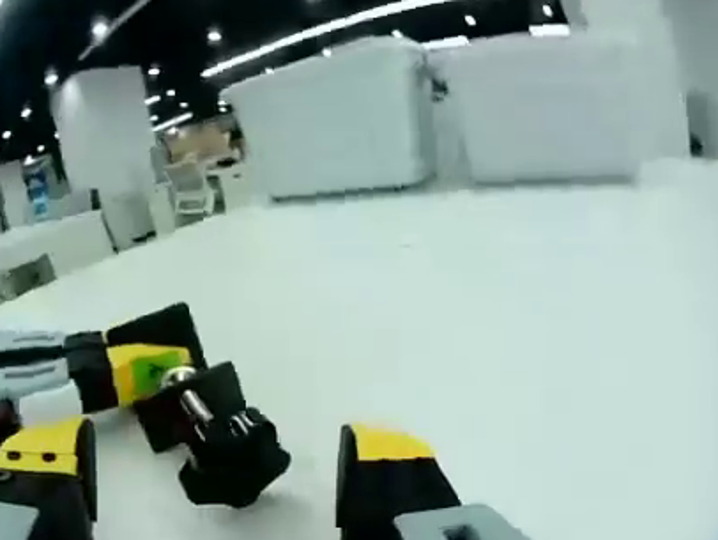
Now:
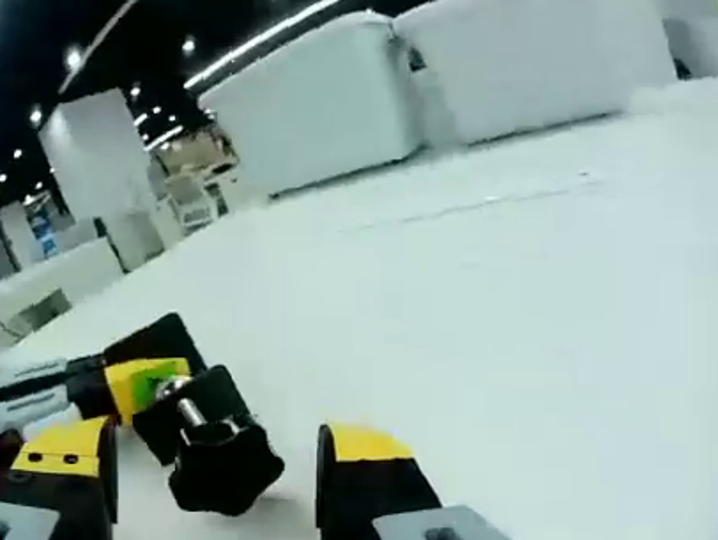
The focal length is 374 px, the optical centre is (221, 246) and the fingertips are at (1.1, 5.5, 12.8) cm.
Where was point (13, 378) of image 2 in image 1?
[9, 343]
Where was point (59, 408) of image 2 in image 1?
[57, 383]
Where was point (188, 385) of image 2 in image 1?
[194, 377]
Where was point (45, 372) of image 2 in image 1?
[42, 343]
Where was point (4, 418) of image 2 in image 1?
out of view
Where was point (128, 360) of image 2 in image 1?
[129, 343]
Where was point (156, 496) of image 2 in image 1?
[150, 483]
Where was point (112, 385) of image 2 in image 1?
[113, 367]
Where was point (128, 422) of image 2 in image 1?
[127, 405]
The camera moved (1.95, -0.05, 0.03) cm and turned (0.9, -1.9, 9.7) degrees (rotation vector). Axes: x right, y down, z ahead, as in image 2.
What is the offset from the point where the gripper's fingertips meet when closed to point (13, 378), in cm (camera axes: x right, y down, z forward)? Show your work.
In image 1: (9, 343)
Lens distortion: too large to triangulate
Estimated depth ~ 18.3 cm
Right of the camera ~ -12.1 cm
Down from the camera ~ 7.7 cm
From the fingertips = (right, down, depth) - fingertips = (-12.1, 7.7, 18.3) - (1.1, 5.5, 12.8) = (-13.2, 2.2, 5.5) cm
Between the fingers? no
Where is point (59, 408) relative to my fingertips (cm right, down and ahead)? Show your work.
In image 1: (57, 383)
Lens distortion: too large to triangulate
Estimated depth ~ 15.1 cm
Right of the camera ~ -7.6 cm
Down from the camera ~ 7.6 cm
From the fingertips = (right, down, depth) - fingertips = (-7.6, 7.6, 15.1) - (1.1, 5.5, 12.8) = (-8.7, 2.1, 2.3) cm
Between the fingers? no
